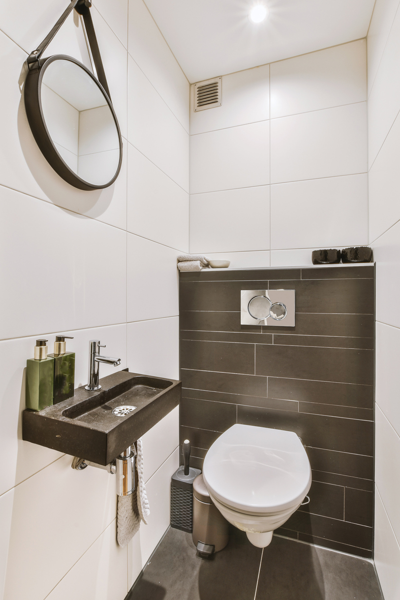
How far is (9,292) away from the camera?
2.17ft

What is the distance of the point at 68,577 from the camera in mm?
816

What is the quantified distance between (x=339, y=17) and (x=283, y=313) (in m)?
1.41

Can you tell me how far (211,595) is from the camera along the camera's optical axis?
44.4 inches

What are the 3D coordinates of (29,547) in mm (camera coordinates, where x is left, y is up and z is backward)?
(426, -618, -702)

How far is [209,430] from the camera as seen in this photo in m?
1.58

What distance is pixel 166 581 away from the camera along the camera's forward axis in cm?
118

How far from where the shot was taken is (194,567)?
125 cm

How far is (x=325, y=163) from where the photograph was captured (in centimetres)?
150

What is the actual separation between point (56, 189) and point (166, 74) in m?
1.13

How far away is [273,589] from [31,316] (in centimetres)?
144

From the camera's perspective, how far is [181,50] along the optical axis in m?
1.53

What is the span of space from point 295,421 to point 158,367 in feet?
2.44

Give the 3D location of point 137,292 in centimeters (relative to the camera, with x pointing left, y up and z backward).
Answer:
(27, 3, -119)

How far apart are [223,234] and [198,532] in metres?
1.55

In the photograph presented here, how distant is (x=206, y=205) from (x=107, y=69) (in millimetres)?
839

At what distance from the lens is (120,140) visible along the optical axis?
106cm

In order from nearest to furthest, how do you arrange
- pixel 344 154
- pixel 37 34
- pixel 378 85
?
pixel 37 34, pixel 378 85, pixel 344 154

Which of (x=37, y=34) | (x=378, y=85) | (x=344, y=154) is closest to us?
(x=37, y=34)

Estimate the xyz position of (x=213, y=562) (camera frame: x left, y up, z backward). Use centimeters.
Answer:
(-6, -120, -128)

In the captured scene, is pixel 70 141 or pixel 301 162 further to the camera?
pixel 301 162

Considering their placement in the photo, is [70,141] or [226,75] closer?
[70,141]
